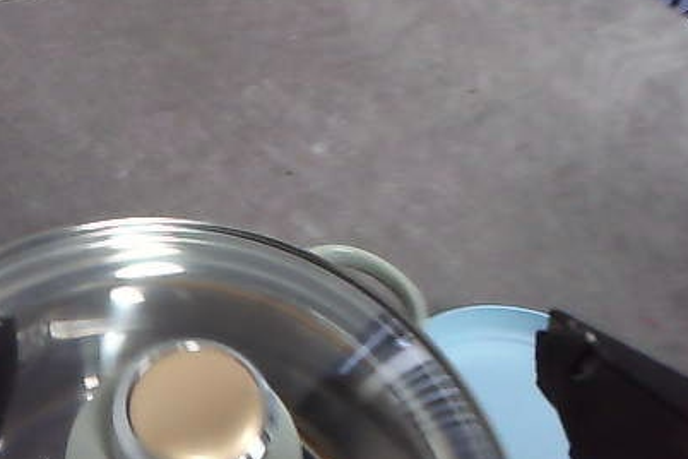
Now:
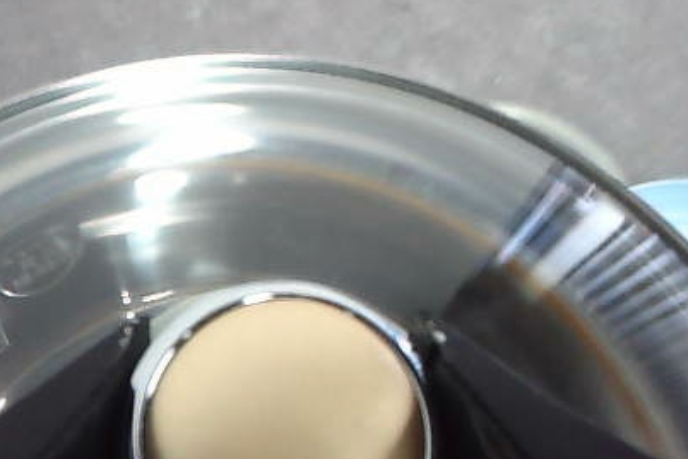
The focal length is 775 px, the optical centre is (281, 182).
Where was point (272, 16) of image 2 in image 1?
[185, 177]
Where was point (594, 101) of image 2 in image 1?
[430, 247]
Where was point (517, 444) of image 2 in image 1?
on the gripper
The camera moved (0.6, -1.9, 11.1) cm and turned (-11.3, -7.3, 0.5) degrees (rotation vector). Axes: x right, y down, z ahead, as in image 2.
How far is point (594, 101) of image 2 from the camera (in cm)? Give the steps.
Same point in image 1: (430, 247)
Lens distortion: small
Without the rotation = (430, 247) rotated by (11.3, 7.3, -0.5) degrees = (536, 91)
Disparity in x = 536 − 594 = -58 px
Pixels from centre = 536 − 281 = 255 px
Depth = (focal length × move right − pixels from centre × move ahead) ÷ disparity = (775 × 0.6 − 255 × 11.1) ÷ (-58) = (465 − 2830.5) ÷ (-58) = -2365.5 ÷ (-58) = 40.8 cm
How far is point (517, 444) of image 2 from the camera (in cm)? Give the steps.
Same point in image 1: it moves with the camera, so can't triangulate
Depth ≈ 8.7 cm
